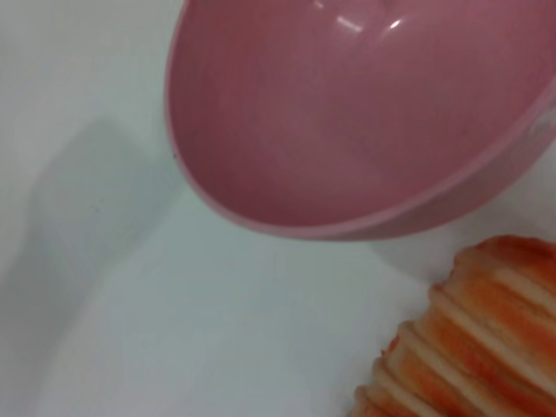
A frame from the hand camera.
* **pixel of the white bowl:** White bowl not found.
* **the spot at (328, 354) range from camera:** 8.4 in.
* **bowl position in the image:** (347, 114)
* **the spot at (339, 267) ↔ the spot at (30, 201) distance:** 8.4 in.
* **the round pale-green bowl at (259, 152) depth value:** Not in frame.
